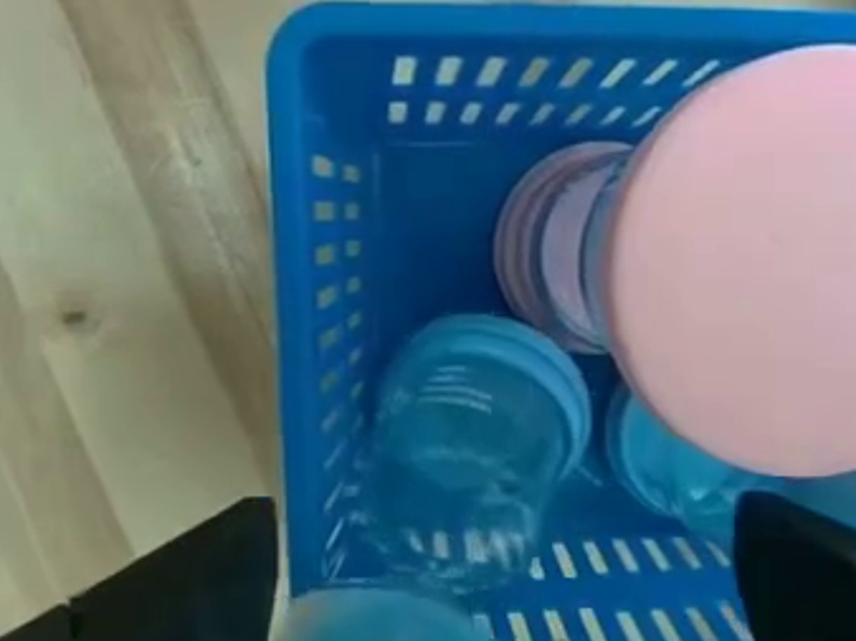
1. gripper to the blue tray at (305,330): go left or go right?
Left, I think.
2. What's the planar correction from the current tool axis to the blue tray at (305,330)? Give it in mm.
Move the gripper 30 millimeters left and 24 millimeters up.
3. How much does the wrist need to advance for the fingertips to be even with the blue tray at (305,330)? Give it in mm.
Roughly 16 millimeters.
